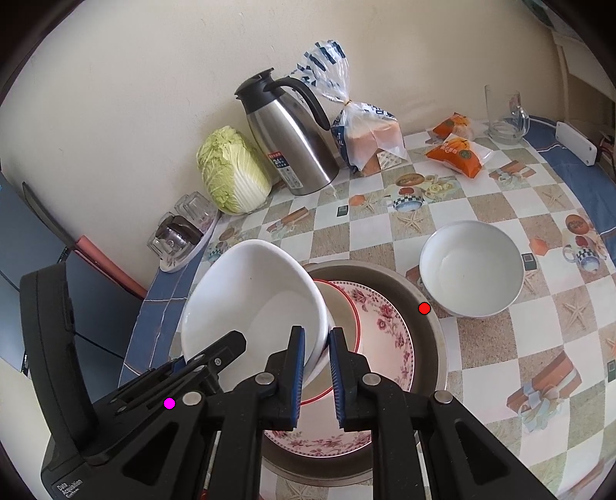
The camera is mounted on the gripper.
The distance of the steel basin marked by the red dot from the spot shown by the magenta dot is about 19.6 cm.
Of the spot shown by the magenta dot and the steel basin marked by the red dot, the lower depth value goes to the spot shown by the magenta dot.
